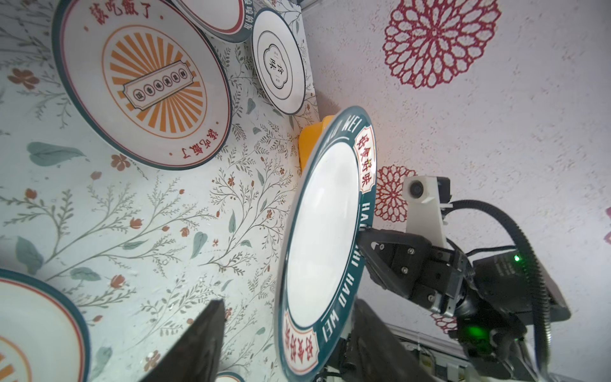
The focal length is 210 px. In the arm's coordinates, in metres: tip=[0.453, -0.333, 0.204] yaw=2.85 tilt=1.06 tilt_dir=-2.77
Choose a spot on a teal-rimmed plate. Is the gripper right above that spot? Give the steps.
Teal-rimmed plate: pixel (45, 352)
Going straight down, the gripper lands at: (116, 257)
Gap right in the image ≈ -0.042 m
Gap up in the image ≈ -0.065 m
Image right, in the arm's axes = (cos(yaw), sin(yaw)) = (cos(2.85), sin(2.85)) = (-0.958, 0.287)
Image up, in the arm's axes = (-sin(yaw), cos(yaw)) = (-0.287, -0.958)
Move = gap right × image right + gap up × image up = -0.042 × (-0.958, 0.287) + (-0.065) × (-0.287, -0.958) = (0.059, 0.050) m
Goal = tip + move = (0.453, -0.333) + (0.059, 0.050) = (0.512, -0.283) m
Distance to move = √(0.059² + 0.050²) = 0.077 m
Lined up (within 0.02 m)? 0.077 ≥ 0.02, so no
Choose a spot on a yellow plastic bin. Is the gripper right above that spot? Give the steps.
Yellow plastic bin: pixel (312, 131)
Going straight down, the gripper lands at: (116, 257)
Gap right in the image ≈ 0.313 m
Gap up in the image ≈ 0.200 m
Image right, in the arm's axes = (cos(yaw), sin(yaw)) = (cos(2.85), sin(2.85)) = (-0.958, 0.287)
Image up, in the arm's axes = (-sin(yaw), cos(yaw)) = (-0.287, -0.958)
Move = gap right × image right + gap up × image up = 0.313 × (-0.958, 0.287) + 0.200 × (-0.287, -0.958) = (-0.357, -0.102) m
Goal = tip + move = (0.453, -0.333) + (-0.357, -0.102) = (0.096, -0.435) m
Distance to move = √((-0.357)² + (-0.102)²) = 0.371 m
Lined up (within 0.02 m)? 0.371 ≥ 0.02, so no
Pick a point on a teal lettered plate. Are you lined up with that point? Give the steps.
Teal lettered plate: pixel (334, 203)
Going straight down, the gripper lands at: (116, 257)
Gap right in the image ≈ 0.095 m
Gap up in the image ≈ 0.047 m
Image right, in the arm's axes = (cos(yaw), sin(yaw)) = (cos(2.85), sin(2.85)) = (-0.958, 0.287)
Image up, in the arm's axes = (-sin(yaw), cos(yaw)) = (-0.287, -0.958)
Move = gap right × image right + gap up × image up = 0.095 × (-0.958, 0.287) + 0.047 × (-0.287, -0.958) = (-0.104, -0.018) m
Goal = tip + move = (0.453, -0.333) + (-0.104, -0.018) = (0.349, -0.351) m
Distance to move = √((-0.104)² + (-0.018)²) = 0.106 m
Lined up (within 0.02 m)? 0.106 ≥ 0.02, so no
